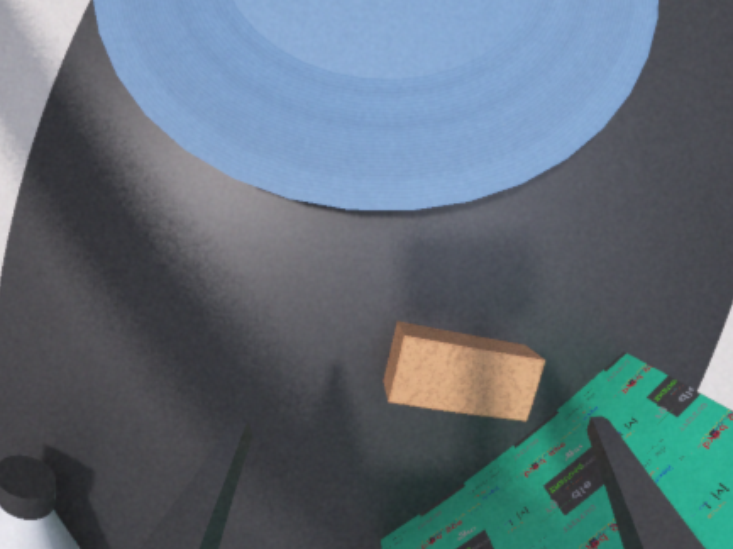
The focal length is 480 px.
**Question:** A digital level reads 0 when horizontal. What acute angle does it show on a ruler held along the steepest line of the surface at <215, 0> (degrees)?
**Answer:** 18

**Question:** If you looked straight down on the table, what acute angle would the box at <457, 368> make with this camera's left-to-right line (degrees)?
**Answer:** 12

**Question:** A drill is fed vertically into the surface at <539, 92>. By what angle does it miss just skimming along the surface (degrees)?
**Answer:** 69

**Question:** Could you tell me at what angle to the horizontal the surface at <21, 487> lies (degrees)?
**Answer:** 89

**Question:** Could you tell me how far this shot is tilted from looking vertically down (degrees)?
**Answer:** 9

